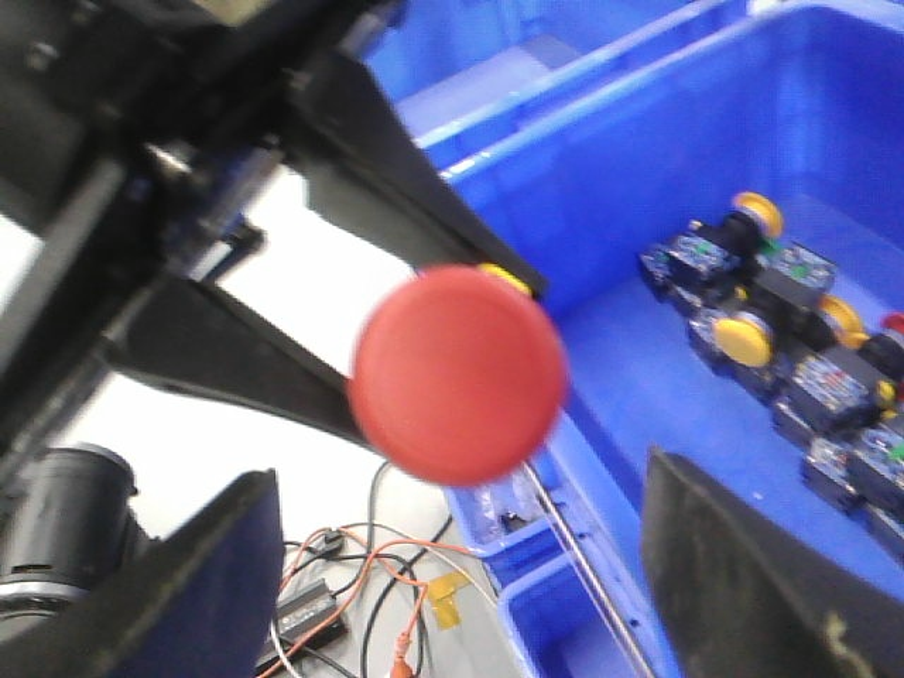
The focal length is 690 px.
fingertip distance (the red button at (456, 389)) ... 0.8 inches
